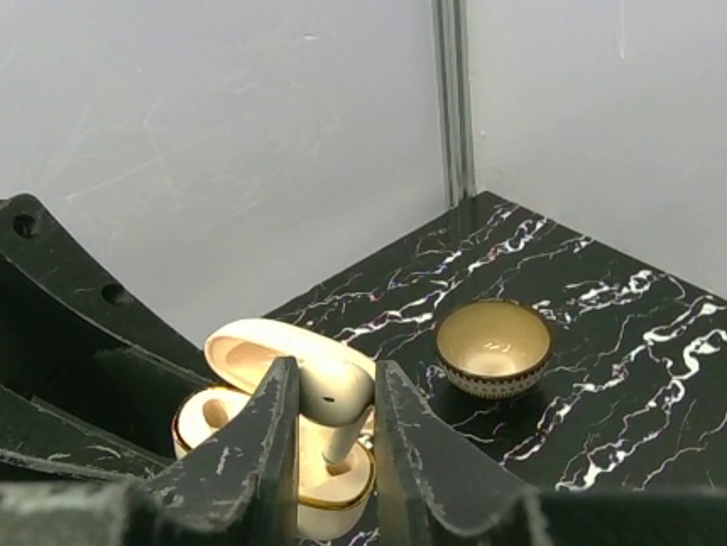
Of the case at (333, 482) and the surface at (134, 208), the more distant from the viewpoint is the surface at (134, 208).
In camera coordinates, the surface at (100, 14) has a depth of 58.9 cm.
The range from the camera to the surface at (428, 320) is 74.6 cm.
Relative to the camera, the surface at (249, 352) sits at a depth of 17.1 cm.
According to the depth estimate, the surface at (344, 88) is 77.9 cm from the camera.
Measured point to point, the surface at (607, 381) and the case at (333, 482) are 54.2 cm apart.
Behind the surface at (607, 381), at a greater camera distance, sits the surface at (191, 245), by 10.2 cm.
